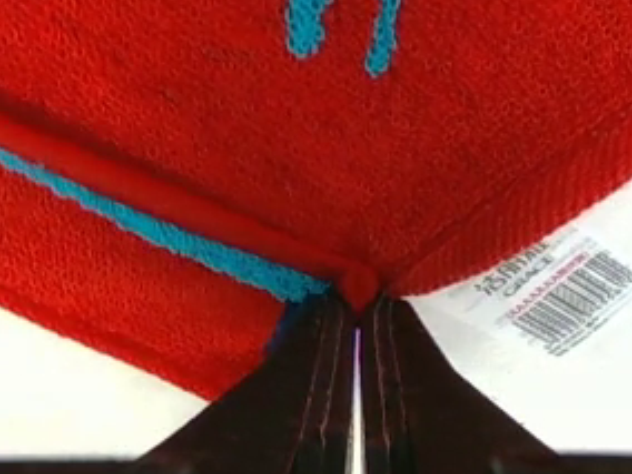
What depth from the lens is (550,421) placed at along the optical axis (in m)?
0.19

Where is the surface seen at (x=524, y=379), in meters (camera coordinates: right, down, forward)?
(0.043, 0.029, 0.181)

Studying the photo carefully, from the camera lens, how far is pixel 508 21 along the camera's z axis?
0.11m

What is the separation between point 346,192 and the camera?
131mm

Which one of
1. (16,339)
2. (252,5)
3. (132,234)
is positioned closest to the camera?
(252,5)

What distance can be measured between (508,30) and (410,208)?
32mm

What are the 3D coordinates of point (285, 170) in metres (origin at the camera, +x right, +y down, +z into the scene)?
(-0.004, -0.010, 0.127)

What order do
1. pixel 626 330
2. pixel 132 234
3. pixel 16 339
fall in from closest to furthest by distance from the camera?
pixel 132 234, pixel 16 339, pixel 626 330

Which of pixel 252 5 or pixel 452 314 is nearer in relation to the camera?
pixel 252 5

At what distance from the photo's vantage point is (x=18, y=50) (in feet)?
0.36

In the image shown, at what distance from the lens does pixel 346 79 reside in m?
0.12

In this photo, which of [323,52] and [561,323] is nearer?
[323,52]

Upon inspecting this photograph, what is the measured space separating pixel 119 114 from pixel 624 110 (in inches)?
2.80

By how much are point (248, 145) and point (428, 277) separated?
0.04m

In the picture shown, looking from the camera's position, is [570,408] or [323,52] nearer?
[323,52]

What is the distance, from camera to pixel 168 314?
0.14 m

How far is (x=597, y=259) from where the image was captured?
158mm

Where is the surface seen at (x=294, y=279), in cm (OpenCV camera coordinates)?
(-0.3, 0.7, 14.0)

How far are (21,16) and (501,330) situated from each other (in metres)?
0.10

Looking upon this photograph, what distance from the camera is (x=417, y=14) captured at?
111 mm

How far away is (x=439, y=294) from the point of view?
159 millimetres

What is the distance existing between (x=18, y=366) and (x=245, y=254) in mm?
52

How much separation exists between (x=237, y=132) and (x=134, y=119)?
0.01m
